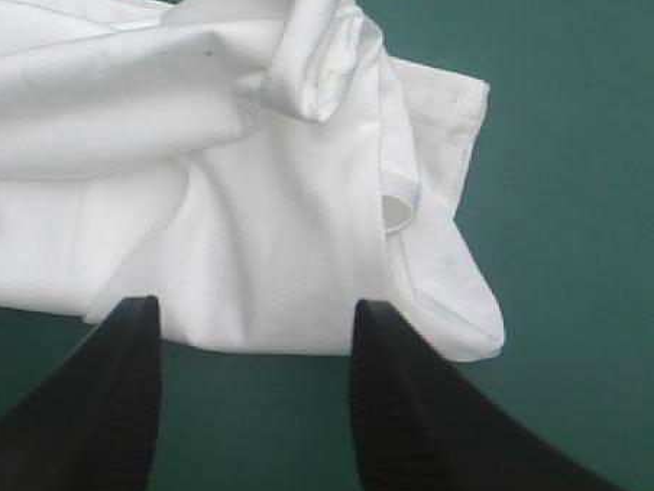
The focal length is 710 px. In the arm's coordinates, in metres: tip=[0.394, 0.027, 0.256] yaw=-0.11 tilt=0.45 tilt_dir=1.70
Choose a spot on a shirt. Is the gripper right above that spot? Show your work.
Shirt: at (307, 22)
Going straight down, the gripper lands at: (291, 282)
Offset right in the image: about 0.006 m
Offset up in the image: about 0.083 m
Image right, in the arm's axes = (cos(yaw), sin(yaw)) = (cos(-0.11), sin(-0.11)) = (0.994, -0.110)
Image up, in the arm's axes = (-sin(yaw), cos(yaw)) = (0.110, 0.994)
Move = offset right * image right + offset up * image up = 0.006 * (0.994, -0.110) + 0.083 * (0.110, 0.994) = (0.015, 0.082) m
Target = tip + move = (0.394, 0.027) + (0.015, 0.082) = (0.409, 0.109) m
Length of the move = sqrt(0.015^2 + 0.082^2) = 0.083 m
Lined up (within 0.02 m)? 0.083 >= 0.02, so no
